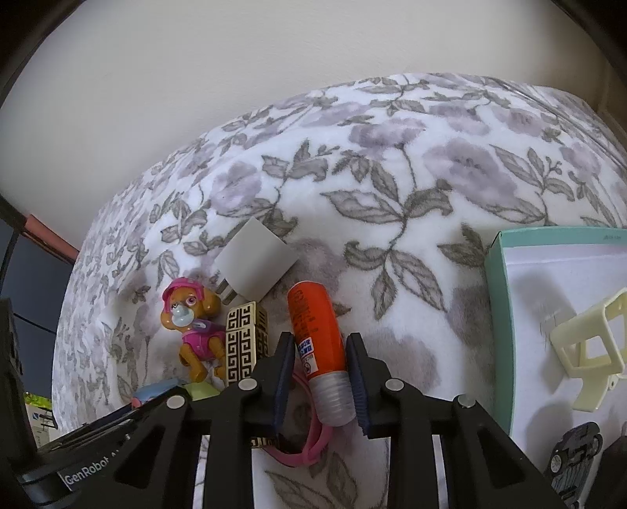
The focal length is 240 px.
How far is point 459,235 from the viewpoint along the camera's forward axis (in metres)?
0.127

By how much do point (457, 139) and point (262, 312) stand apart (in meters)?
0.203

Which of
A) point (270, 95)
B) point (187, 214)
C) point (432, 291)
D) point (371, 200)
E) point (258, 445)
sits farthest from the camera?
point (270, 95)

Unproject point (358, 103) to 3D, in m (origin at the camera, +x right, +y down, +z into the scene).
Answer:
(0.045, -0.192, 0.215)

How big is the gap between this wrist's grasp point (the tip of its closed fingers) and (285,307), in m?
0.033

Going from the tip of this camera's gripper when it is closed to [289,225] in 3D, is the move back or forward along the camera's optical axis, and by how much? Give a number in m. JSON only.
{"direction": "forward", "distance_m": 0.045}

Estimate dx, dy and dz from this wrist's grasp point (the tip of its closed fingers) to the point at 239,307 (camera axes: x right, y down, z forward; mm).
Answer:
(-46, -18, 4)

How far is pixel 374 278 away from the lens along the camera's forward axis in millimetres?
136

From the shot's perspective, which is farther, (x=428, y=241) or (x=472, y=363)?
(x=428, y=241)

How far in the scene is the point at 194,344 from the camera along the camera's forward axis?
134 mm

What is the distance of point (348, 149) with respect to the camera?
0.185 metres

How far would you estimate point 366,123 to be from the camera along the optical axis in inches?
7.65

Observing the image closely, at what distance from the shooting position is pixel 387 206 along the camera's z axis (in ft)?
0.498

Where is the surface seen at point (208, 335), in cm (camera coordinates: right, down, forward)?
(-6.8, 3.7, 13.6)

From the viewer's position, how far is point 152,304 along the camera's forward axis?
0.201m

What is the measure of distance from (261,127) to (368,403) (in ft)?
1.032

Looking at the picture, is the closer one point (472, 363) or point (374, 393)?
point (374, 393)

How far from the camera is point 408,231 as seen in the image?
140 millimetres

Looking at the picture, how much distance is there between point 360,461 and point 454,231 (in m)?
0.142

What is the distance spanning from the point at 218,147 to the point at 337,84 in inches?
7.46

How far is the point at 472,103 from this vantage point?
0.543ft

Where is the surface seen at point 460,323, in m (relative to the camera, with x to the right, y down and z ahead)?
(0.075, 0.025, 0.109)

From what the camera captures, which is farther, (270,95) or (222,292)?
(270,95)

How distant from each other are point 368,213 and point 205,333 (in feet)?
0.430

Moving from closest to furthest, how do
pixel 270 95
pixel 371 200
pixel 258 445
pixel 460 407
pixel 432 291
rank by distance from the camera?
pixel 460 407
pixel 258 445
pixel 432 291
pixel 371 200
pixel 270 95

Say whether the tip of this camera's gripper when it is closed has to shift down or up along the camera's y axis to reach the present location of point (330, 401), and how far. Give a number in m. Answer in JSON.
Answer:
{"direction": "down", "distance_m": 0.020}

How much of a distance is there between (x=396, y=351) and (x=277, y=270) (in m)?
0.084
